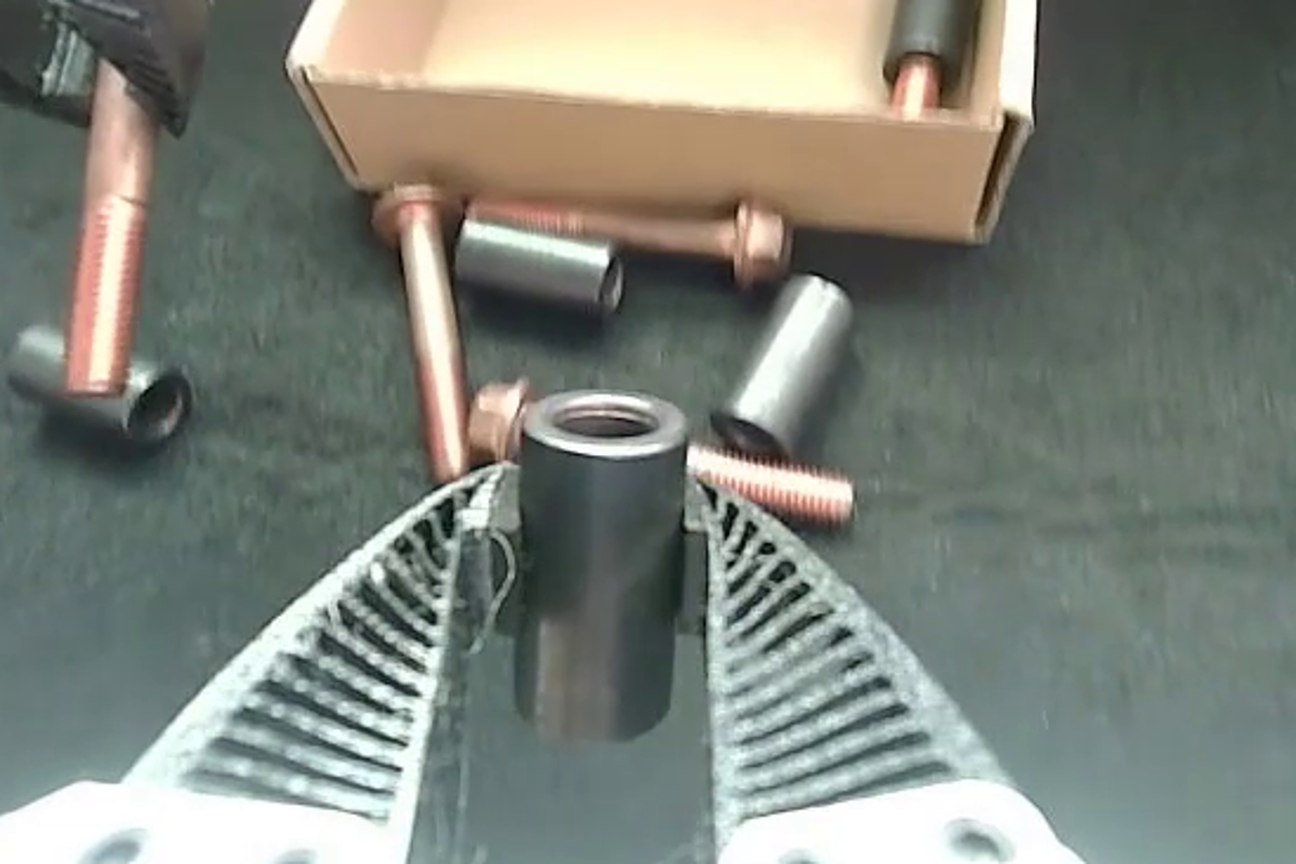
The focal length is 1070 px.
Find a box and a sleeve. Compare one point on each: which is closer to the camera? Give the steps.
Box: pixel (645, 140), depth ≈ 22.3 cm
Sleeve: pixel (600, 567), depth ≈ 11.7 cm
Compare the depths: 11.7 < 22.3
Answer: sleeve
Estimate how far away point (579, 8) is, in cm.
28.5
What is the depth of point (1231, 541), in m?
0.196
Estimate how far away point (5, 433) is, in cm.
24.2
